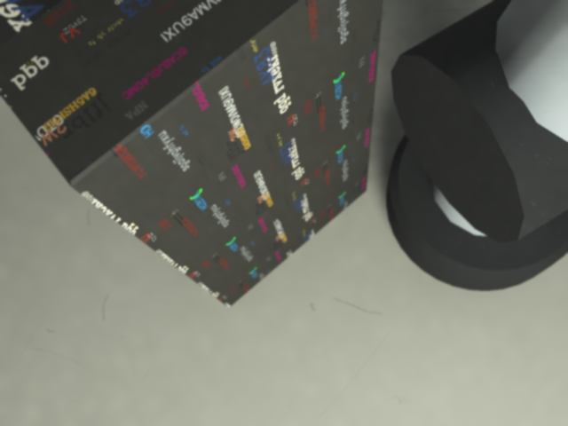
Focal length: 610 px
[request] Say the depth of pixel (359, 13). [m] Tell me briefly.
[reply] Maybe 0.166 m.
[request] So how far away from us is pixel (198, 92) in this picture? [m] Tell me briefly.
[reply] Estimated at 0.141 m.
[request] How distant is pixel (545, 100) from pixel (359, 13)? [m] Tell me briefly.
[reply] Straight line: 0.054 m.
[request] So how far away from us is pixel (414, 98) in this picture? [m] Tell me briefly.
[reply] Somewhere near 0.205 m.
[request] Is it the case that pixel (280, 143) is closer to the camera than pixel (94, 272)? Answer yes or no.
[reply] Yes.
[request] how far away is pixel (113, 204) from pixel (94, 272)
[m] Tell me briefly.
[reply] Roughly 0.187 m.
